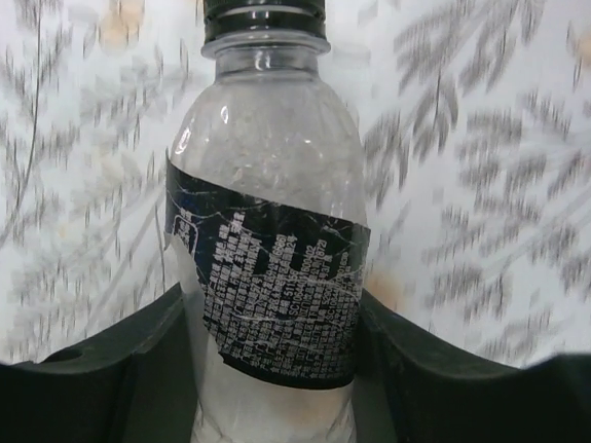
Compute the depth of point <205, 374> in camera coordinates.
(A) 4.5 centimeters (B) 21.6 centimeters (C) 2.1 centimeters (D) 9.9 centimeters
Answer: D
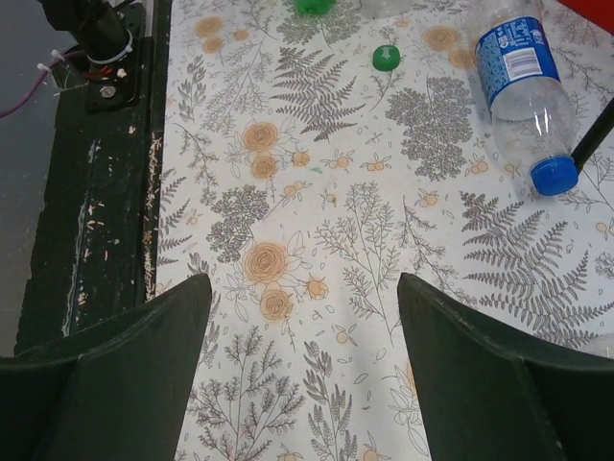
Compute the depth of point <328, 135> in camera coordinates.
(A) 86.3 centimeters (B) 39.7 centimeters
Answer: B
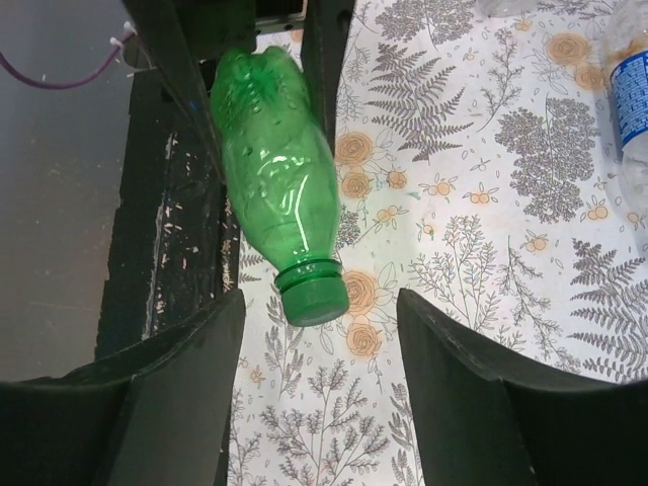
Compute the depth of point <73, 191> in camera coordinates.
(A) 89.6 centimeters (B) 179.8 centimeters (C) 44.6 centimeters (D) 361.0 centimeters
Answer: C
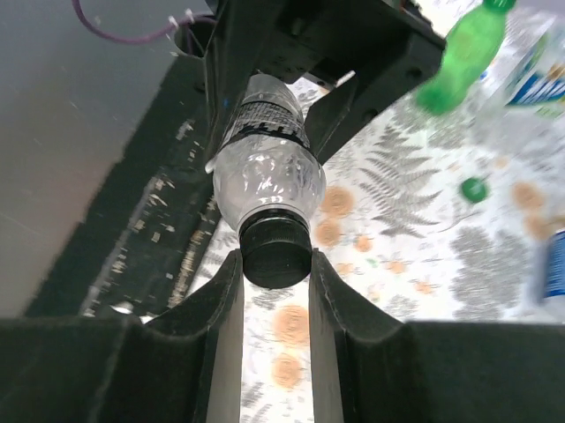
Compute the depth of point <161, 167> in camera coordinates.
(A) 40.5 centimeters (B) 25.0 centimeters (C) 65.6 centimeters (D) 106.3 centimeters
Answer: A
